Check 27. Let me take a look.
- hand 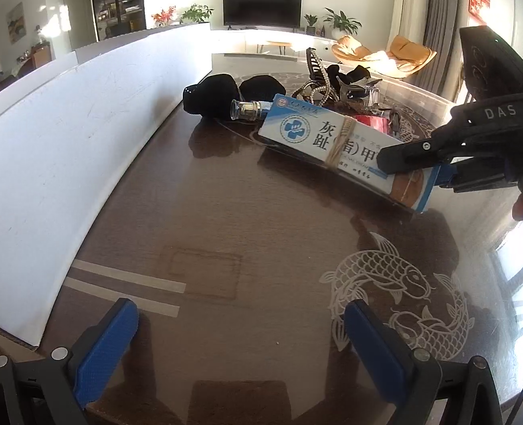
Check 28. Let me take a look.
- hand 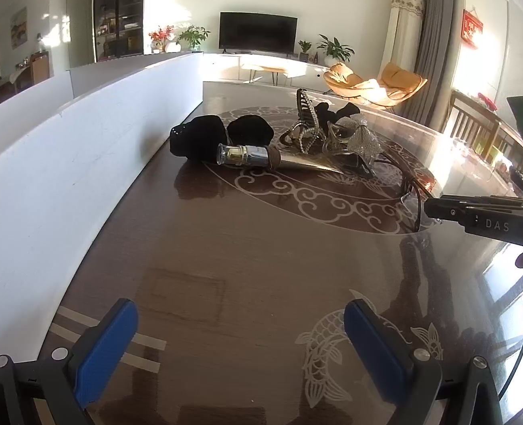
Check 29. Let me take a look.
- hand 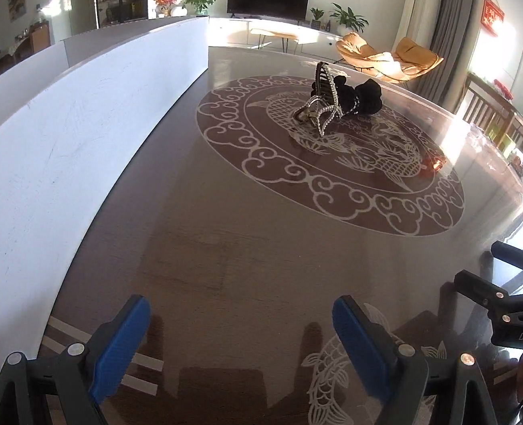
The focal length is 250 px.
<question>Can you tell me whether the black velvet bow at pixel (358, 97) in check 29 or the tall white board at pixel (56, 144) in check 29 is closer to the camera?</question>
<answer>the tall white board</answer>
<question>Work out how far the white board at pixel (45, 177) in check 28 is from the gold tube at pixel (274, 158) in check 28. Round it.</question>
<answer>19 cm</answer>
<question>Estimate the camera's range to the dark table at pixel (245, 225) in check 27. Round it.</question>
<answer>15 cm</answer>
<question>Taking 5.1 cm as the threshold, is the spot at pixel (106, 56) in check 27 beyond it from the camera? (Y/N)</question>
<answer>Y</answer>
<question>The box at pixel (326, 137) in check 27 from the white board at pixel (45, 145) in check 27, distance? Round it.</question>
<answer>18 cm</answer>
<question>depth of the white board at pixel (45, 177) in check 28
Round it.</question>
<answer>10 cm</answer>
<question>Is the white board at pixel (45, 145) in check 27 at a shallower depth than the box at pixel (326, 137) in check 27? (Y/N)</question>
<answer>Y</answer>
